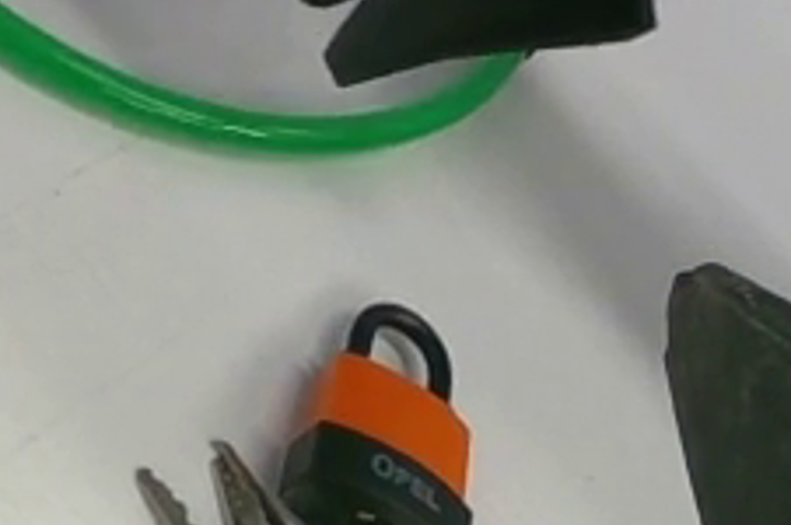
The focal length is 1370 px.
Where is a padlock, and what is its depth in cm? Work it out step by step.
Position in the image: (376, 456)
Endpoints: (314, 403), (466, 474)
Size in the image = sqrt((466 - 314)^2 + (474 - 403)^2) = 168 px
Physical size: about 4.2 cm
Depth = focal length * physical size / size in the image = 1370 * 4.2 / 168 = 34.2 cm
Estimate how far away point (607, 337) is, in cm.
42.5
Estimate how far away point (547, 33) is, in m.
0.34
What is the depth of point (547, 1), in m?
0.33
